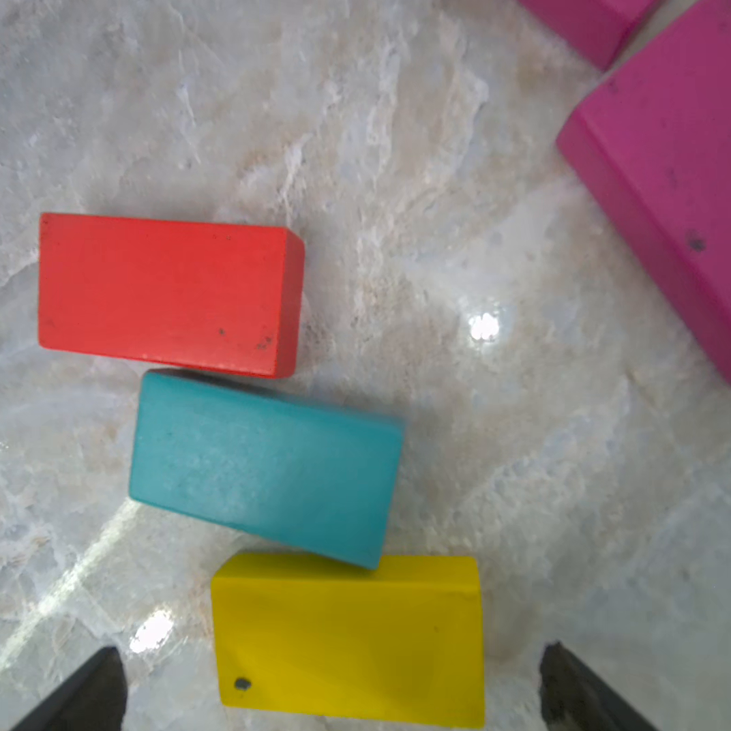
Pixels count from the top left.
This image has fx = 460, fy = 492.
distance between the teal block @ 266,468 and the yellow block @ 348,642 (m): 0.040
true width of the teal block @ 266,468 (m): 0.030
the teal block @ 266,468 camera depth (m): 0.102
